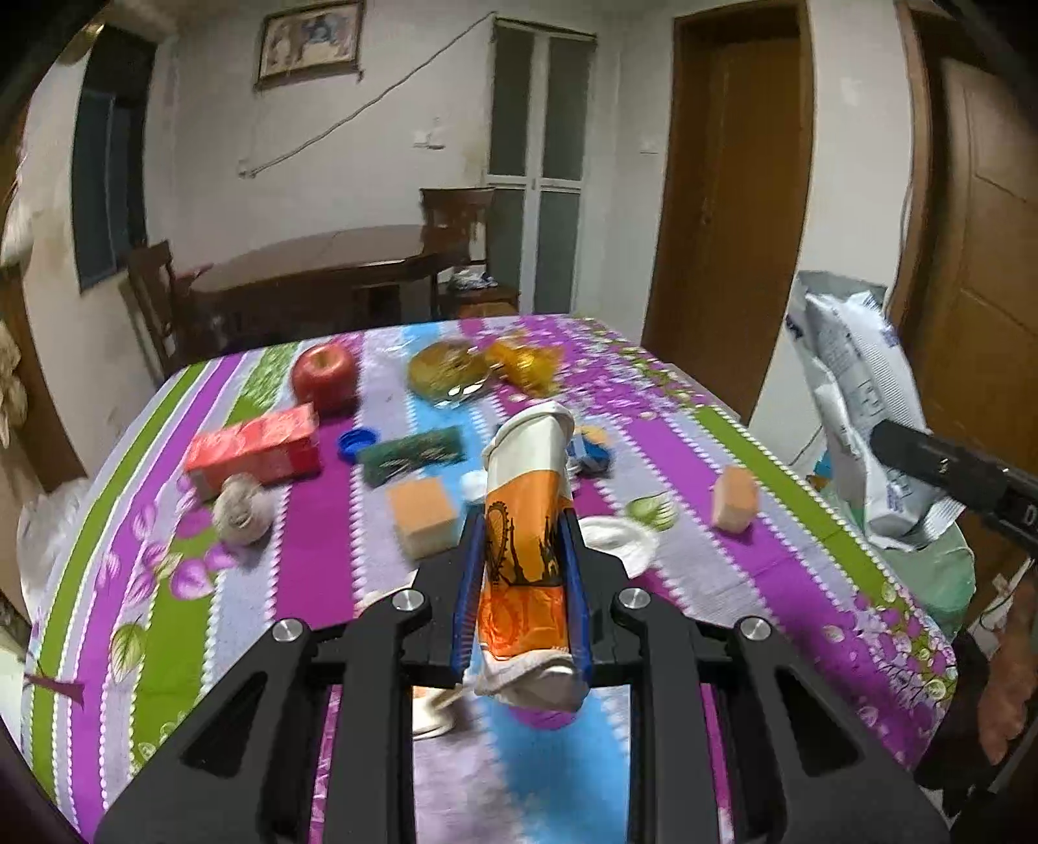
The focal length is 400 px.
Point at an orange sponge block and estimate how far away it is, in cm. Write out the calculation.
Position in the image: (425, 515)
Edge pixels: (393, 525), (458, 508)
Span in the image = sqrt((458 - 393)^2 + (525 - 508)^2) = 67 px
Physical span: about 4.3 cm
Distance from the camera = focal length * physical span / span in the image = 400 * 4.3 / 67 = 25.7 cm
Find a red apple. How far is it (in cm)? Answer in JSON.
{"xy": [324, 376], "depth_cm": 36.3}
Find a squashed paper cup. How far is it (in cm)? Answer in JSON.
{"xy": [527, 519], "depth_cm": 10.1}
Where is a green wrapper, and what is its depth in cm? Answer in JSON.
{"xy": [411, 452], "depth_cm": 32.3}
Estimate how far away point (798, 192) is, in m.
1.06
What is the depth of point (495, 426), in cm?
39.0
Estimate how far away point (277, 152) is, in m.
1.45
